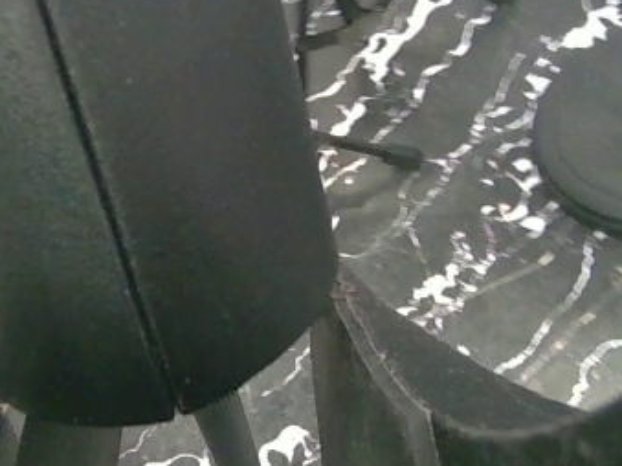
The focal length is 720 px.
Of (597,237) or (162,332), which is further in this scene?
(597,237)

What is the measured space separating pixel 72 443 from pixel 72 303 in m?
0.02

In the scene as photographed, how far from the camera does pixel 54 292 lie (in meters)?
0.07

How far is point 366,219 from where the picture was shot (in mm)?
416

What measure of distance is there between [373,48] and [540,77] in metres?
0.10

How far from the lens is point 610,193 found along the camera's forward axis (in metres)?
0.36

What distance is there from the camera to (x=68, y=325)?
0.07 meters

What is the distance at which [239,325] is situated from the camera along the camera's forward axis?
8.0cm

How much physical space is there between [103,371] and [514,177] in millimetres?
347

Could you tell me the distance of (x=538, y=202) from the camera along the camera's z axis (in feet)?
1.26

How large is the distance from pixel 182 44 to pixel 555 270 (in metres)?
0.33

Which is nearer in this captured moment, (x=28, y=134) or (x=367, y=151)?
(x=28, y=134)

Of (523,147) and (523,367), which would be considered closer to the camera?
(523,367)

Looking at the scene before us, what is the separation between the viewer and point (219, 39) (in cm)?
7.0

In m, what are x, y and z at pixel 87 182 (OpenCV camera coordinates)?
(-0.021, -0.005, 0.065)

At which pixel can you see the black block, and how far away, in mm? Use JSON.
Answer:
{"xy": [101, 166], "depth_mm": 65}

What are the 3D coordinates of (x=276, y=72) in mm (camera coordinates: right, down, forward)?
(-4, -17, 77)

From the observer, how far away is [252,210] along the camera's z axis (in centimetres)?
7.7
